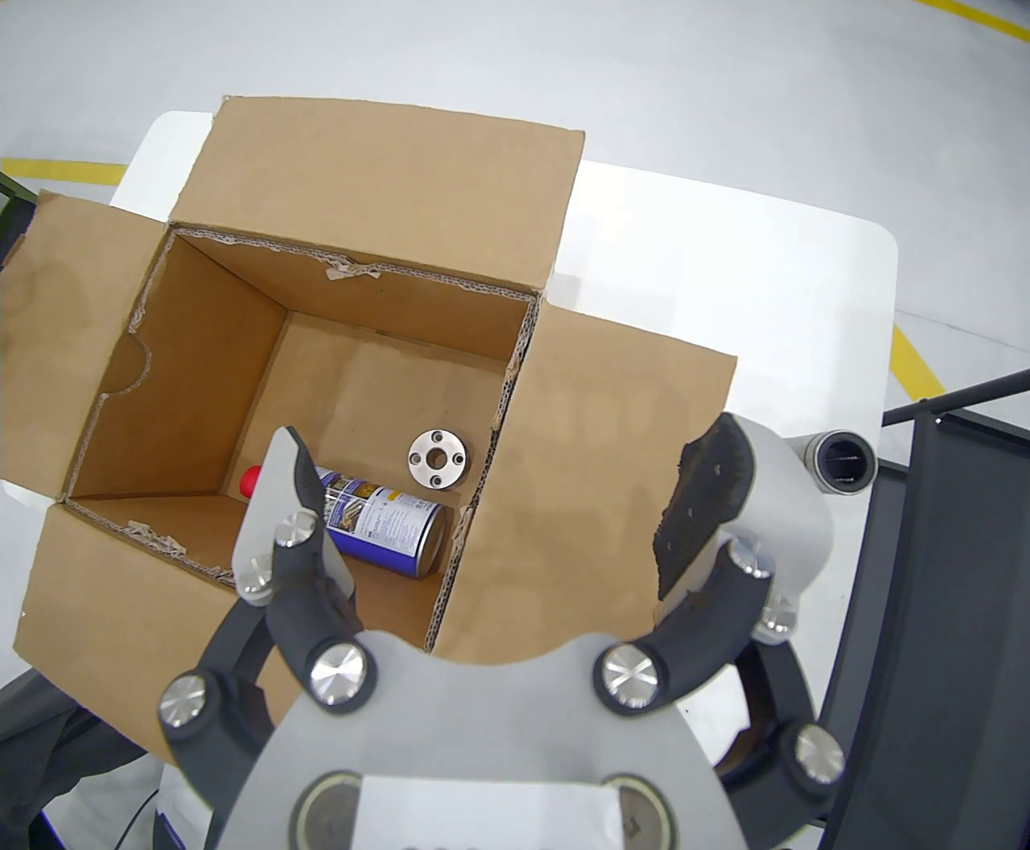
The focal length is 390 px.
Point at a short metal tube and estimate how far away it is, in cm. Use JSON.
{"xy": [836, 460], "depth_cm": 31.0}
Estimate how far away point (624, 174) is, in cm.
43.6
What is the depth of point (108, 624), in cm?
22.9
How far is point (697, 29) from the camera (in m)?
1.248
